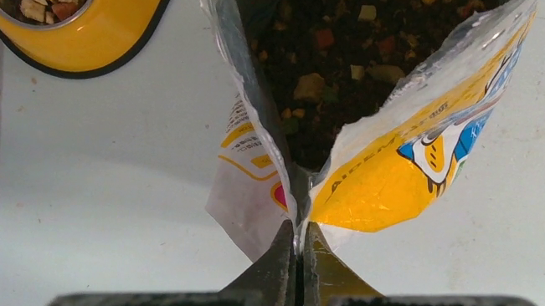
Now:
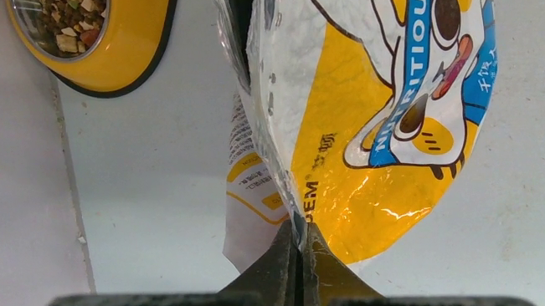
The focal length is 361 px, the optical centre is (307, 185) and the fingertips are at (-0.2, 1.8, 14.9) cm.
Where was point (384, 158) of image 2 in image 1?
[408, 151]
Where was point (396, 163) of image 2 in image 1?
[412, 160]
